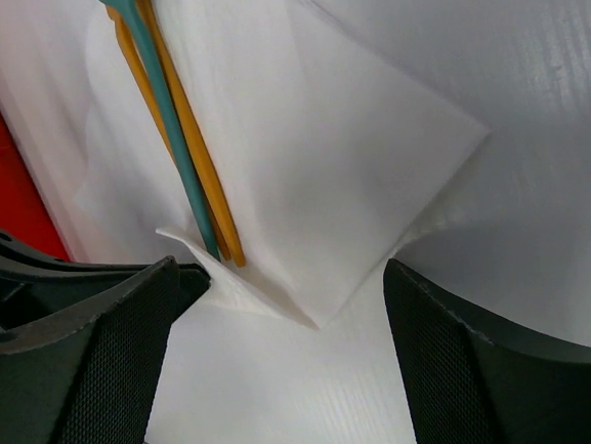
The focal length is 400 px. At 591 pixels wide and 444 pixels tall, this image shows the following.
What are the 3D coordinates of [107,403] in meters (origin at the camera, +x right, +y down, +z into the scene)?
(-0.044, 0.042, 0.091)

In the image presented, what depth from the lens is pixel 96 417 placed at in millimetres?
87

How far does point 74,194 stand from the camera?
1.045 feet

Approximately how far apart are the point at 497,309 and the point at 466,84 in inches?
2.79

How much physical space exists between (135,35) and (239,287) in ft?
0.431

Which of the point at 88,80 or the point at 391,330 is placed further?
the point at 88,80

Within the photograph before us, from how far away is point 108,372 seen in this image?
0.091 m

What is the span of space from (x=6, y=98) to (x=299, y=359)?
340 mm

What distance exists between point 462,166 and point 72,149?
10.97 inches

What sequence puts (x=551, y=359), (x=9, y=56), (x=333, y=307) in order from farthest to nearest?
(x=9, y=56) → (x=333, y=307) → (x=551, y=359)

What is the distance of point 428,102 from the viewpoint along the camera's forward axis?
0.121 meters

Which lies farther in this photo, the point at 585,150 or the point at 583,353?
the point at 585,150

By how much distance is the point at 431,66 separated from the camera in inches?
4.61

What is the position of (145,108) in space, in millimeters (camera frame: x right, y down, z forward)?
(-81, -62, 215)

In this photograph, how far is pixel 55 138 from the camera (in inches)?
12.03

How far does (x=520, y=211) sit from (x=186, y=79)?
14.9 centimetres

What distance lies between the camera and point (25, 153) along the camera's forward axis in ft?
1.176

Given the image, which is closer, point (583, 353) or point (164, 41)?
point (583, 353)

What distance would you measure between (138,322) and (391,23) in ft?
0.373

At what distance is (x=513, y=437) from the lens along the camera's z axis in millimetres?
68

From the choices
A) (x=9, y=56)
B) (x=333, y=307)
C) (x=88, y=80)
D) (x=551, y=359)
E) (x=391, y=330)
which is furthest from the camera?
(x=9, y=56)

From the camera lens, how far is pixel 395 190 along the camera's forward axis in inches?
5.44

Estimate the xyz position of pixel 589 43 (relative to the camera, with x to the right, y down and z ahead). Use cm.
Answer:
(6.8, -4.2, 9.4)
